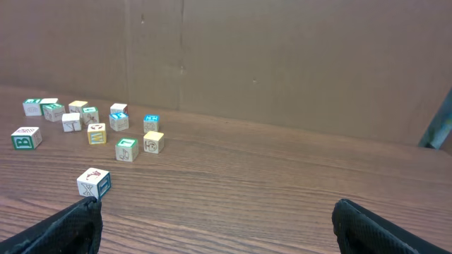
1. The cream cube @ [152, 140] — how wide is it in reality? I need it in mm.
37 mm.
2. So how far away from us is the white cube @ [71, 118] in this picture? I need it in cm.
46.8 cm.
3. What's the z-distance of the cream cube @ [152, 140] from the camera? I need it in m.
0.434 m.
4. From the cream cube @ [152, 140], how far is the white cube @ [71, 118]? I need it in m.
0.187 m.
